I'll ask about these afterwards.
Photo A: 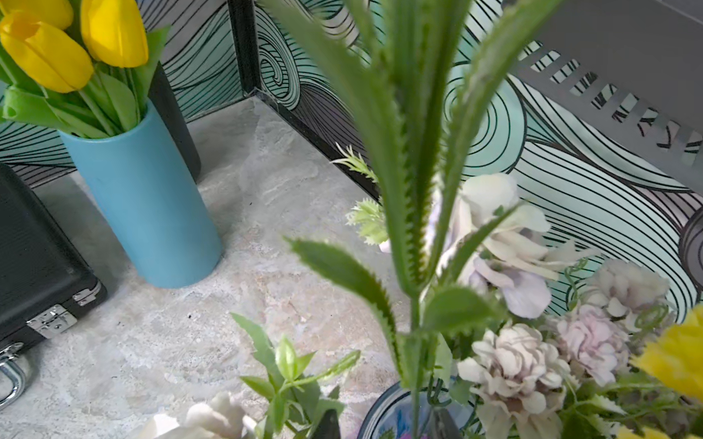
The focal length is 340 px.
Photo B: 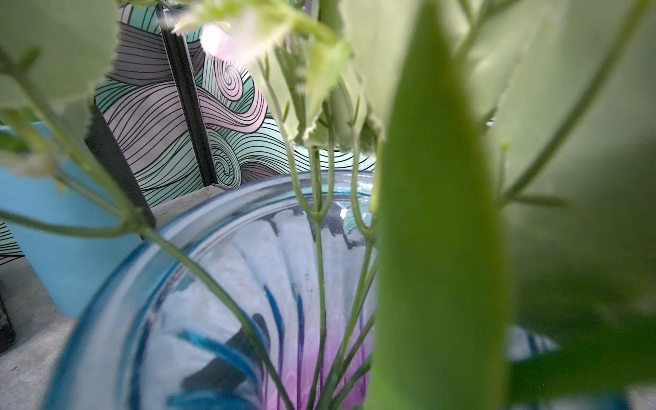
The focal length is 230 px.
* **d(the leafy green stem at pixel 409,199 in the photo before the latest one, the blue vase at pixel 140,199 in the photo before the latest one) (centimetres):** 35
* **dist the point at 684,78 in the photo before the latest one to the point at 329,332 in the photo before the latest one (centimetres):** 40
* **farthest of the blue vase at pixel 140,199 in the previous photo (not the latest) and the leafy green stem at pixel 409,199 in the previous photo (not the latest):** blue vase
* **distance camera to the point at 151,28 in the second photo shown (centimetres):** 49
